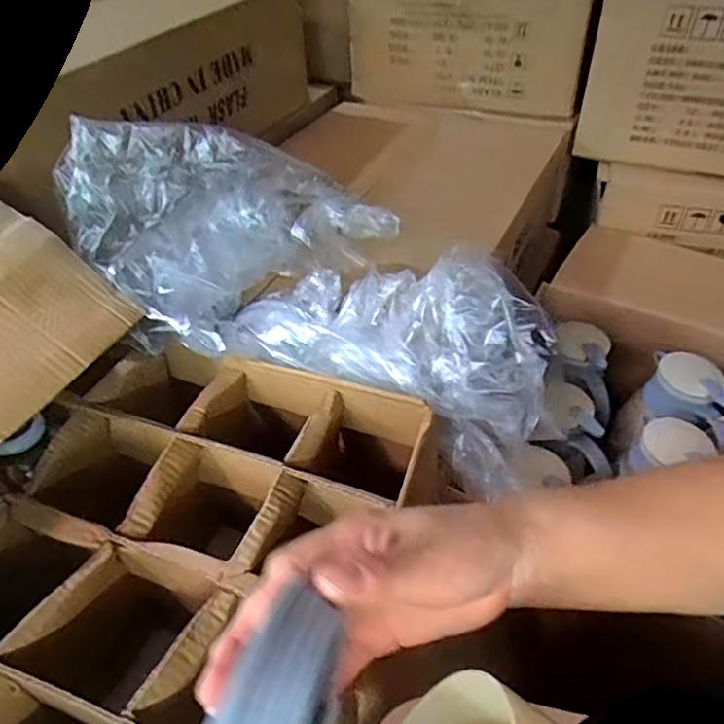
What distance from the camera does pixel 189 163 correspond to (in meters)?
0.581

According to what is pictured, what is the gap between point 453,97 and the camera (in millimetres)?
1148

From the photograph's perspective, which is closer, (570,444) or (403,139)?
(570,444)

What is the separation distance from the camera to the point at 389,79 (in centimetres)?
117.4

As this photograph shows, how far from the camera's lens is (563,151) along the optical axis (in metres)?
1.109

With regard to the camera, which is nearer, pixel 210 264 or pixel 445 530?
pixel 445 530

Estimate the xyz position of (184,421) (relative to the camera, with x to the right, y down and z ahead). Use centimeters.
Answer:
(-17.2, 5.8, 57.6)

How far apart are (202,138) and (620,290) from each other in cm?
87.4

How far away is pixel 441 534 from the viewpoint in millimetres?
254

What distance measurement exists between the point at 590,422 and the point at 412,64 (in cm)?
76.6

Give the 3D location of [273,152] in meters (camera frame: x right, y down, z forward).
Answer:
(-0.089, -0.213, 0.604)

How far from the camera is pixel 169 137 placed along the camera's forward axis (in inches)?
22.56

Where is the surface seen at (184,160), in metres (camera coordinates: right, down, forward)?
(-0.175, -0.198, 0.585)

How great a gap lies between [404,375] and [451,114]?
0.796 m

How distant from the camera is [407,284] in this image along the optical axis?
610 millimetres

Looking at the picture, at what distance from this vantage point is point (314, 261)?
0.709 m

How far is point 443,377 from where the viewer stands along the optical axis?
1.948 feet

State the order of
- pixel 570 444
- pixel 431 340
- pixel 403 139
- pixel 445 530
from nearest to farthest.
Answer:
1. pixel 445 530
2. pixel 431 340
3. pixel 570 444
4. pixel 403 139

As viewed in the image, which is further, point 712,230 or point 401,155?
point 401,155

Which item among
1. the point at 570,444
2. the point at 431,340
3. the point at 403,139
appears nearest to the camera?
the point at 431,340

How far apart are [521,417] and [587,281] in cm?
66.9

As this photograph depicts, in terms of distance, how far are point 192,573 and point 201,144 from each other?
395 millimetres

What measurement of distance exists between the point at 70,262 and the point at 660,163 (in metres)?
0.990
